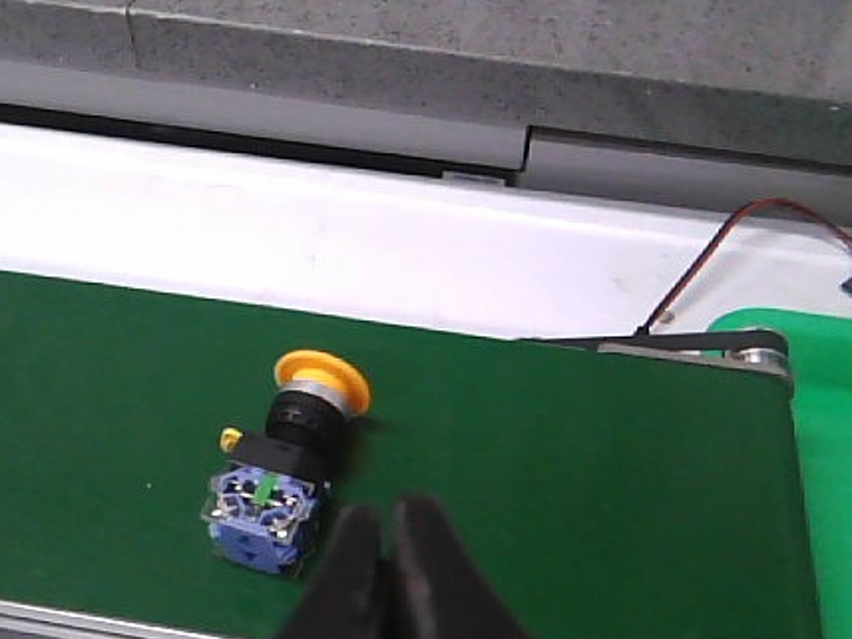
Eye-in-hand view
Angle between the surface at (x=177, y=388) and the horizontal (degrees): 1
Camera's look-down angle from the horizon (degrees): 47
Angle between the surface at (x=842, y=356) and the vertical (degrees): 19
